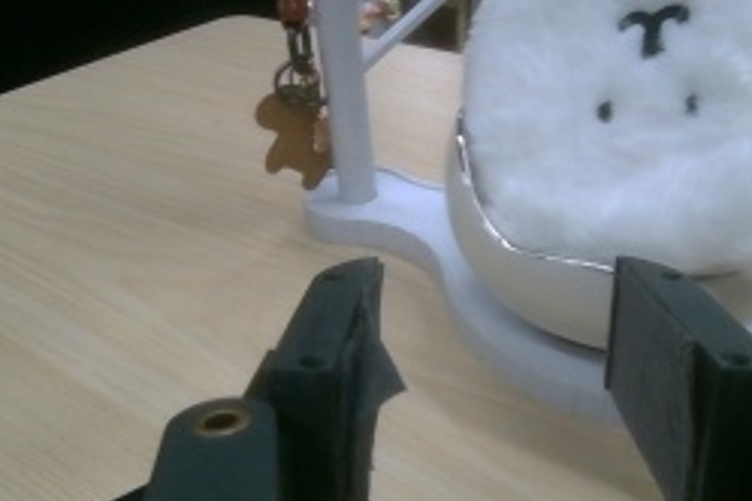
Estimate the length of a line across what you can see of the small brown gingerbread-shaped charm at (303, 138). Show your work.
True span ≈ 2.6 cm
Edges: (274, 145), (327, 133)
Span in the image = √((327 - 274)² + (145 - 133)²) = 54 px
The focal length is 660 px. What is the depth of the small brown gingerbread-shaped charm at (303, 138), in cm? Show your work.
Distance from the camera = focal length × true span / span in the image = 660 × 2.6 / 54 = 31.8 cm
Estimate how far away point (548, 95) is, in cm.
21.9
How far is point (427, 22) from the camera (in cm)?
176.5
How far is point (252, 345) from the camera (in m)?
0.273
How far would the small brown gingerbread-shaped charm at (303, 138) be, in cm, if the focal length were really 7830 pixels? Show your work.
Distance from the camera = focal length × true span / span in the image = 7830 × 2.6 / 54 = 377.0 cm
